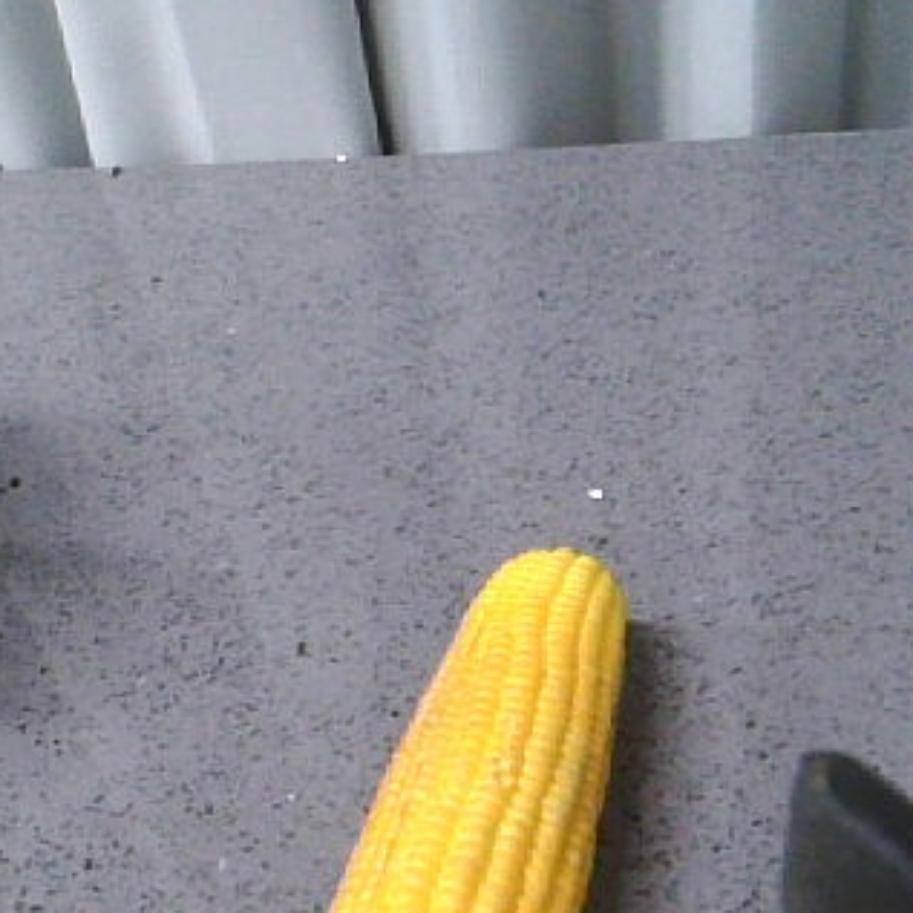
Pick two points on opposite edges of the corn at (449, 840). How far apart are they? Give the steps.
Actual size ≈ 4.8 cm
Opposite edges: (369, 814), (585, 886)
Size in pixels = sqrt((585 - 369)^2 + (886 - 814)^2) = 228 px
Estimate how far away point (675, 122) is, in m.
0.65
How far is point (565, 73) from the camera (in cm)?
65.2
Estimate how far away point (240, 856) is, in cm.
35.6
